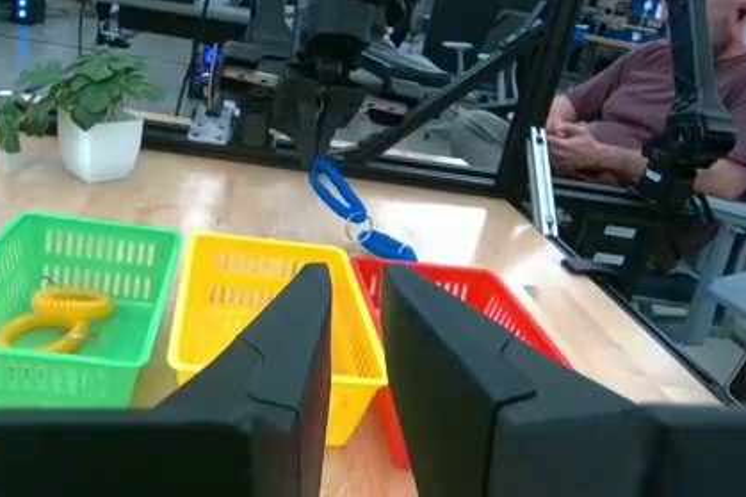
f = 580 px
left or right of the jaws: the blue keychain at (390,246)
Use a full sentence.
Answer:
The blue keychain at (390,246) is positioned to the gripper's right.
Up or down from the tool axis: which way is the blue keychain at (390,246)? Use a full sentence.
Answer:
To aim directly at the blue keychain at (390,246), the end effector must shift, in its own frame, down.
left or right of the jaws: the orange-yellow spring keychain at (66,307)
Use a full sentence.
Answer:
The orange-yellow spring keychain at (66,307) is positioned to the gripper's left.
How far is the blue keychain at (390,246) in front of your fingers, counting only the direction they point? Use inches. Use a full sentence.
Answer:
In the pointing direction, the distance still to close between the jaws and the blue keychain at (390,246) is 15.6 in.
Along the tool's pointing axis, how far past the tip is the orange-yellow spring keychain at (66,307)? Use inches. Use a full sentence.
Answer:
Looking down the gripper's axis, the fingertips are behind the orange-yellow spring keychain at (66,307) by 8.5 in.
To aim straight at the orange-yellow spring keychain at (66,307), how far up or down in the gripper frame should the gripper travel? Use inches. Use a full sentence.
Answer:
In the eye-in-hand camera, the up/down gap between the gripper's aim and the orange-yellow spring keychain at (66,307) is 5.6 in down.
